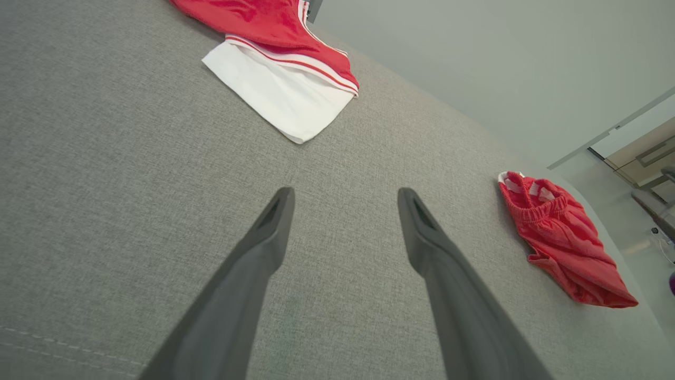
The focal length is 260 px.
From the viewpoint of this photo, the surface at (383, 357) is 7.2 inches away.
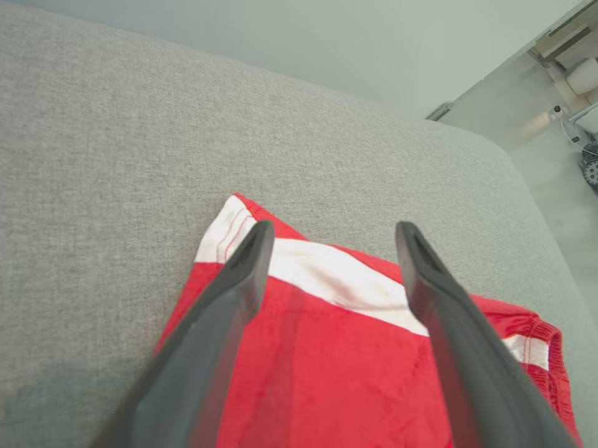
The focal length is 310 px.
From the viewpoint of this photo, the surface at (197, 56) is 9.2 inches away.
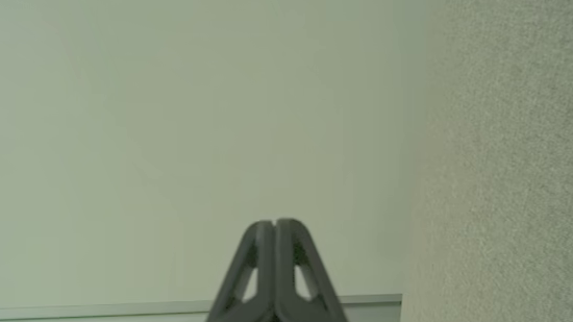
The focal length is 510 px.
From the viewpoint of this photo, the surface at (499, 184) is 10.0 inches away.
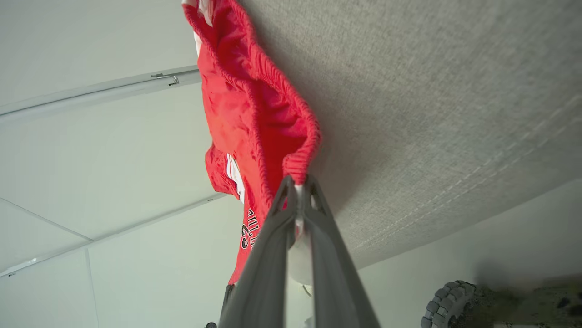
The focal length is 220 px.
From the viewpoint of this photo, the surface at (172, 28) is 25.0 inches away.
